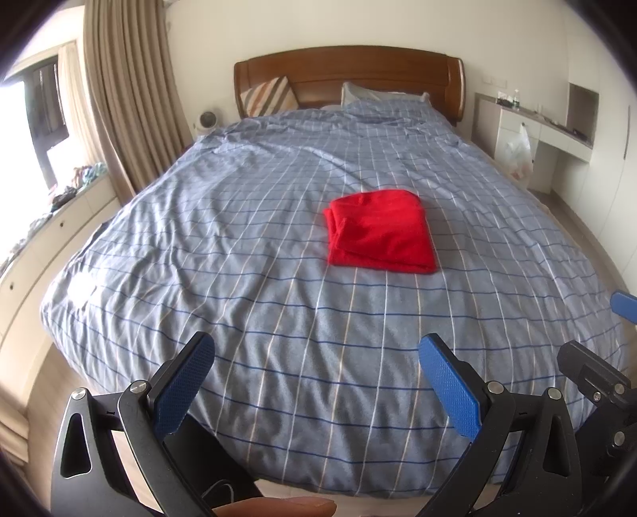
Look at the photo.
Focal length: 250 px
(1) What depth would a depth sensor at the camera report for the wooden headboard at (350, 76) (cm)? Round it. Number only.
Solution: 137
(2) What depth would a depth sensor at the camera report for the blue checked cover at (278, 238) (cm)? Round it. Number only.
Solution: 47
(3) What depth would a depth sensor at the camera report for the red garment at (380, 232) (cm)? Round it. Number only.
Solution: 40
(4) What depth would a depth sensor at the camera report for the spot at (325, 135) (cm)? Round it. Number only.
Solution: 106
(5) What depth would a depth sensor at the camera report for the spot at (320, 274) (cm)? Round it. Number only.
Solution: 39
